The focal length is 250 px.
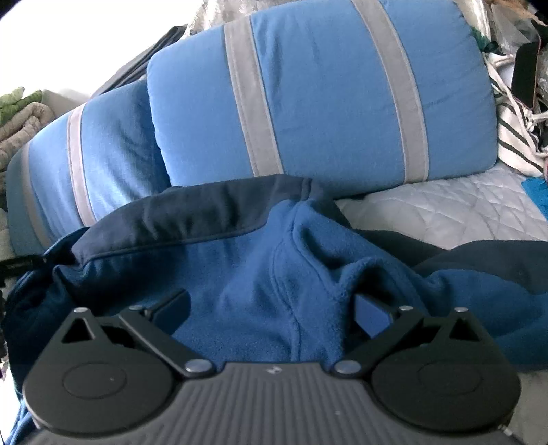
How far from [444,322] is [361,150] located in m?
0.295

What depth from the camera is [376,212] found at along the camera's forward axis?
11.98 inches

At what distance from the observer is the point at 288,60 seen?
28.9cm

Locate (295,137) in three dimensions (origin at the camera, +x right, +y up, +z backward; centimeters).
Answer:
(2.9, 13.1, -32.7)

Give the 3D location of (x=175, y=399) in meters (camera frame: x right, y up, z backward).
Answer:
(-0.021, -0.035, -0.042)

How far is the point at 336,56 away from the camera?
27.5 centimetres

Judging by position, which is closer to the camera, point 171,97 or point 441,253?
point 441,253

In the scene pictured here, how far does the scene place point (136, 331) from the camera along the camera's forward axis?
69 millimetres

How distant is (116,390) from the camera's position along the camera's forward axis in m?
0.040

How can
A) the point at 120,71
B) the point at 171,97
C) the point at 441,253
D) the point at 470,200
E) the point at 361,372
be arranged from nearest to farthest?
the point at 361,372 < the point at 441,253 < the point at 470,200 < the point at 171,97 < the point at 120,71

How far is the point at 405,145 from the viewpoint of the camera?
307 mm

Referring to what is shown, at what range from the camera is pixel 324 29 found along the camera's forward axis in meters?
0.265

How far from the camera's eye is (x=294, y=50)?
28.2 cm

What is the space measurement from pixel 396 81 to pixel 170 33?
0.444m

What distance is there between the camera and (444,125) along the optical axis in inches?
11.11

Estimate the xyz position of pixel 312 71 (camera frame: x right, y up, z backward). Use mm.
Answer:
(52, 219, -288)

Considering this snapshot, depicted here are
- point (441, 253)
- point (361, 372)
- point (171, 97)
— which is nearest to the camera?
point (361, 372)

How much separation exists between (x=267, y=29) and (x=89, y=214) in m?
0.459

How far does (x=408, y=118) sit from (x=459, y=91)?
10.7 centimetres

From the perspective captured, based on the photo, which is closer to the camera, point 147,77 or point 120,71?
point 147,77

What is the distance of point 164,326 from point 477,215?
33.9 cm

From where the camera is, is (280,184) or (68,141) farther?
(68,141)

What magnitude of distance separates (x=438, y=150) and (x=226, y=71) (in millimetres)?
330
